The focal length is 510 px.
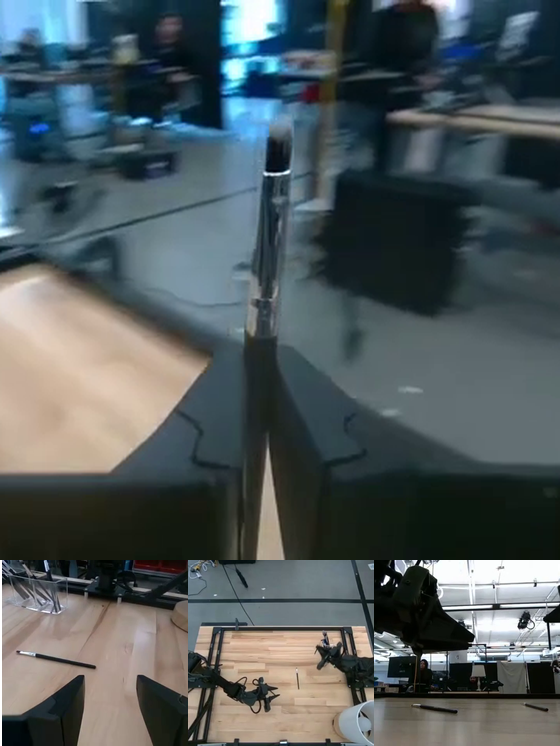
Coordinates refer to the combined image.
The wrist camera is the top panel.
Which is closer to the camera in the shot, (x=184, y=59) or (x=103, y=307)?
(x=103, y=307)

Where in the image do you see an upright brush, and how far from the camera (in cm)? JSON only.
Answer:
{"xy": [265, 247], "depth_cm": 10.2}

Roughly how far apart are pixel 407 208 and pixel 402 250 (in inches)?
7.80

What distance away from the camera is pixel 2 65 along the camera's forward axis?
4140mm

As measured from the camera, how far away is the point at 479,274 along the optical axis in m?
2.86

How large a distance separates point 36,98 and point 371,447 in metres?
4.89

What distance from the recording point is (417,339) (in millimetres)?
2271

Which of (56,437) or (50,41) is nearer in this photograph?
(56,437)

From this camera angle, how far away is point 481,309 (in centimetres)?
258.5

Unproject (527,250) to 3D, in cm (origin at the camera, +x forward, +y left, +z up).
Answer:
(280.1, -125.6, 14.7)

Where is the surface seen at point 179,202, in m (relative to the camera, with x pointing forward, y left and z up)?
(3.768, 0.770, 0.586)

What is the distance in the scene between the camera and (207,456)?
60 millimetres

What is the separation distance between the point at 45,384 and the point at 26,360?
0.172 feet

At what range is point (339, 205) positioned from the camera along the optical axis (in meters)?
2.51

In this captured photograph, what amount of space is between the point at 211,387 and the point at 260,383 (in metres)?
0.01

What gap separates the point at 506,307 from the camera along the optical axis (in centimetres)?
261.0

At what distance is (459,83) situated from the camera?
2.87m

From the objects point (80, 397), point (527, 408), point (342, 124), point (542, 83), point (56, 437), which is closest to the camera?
point (56, 437)
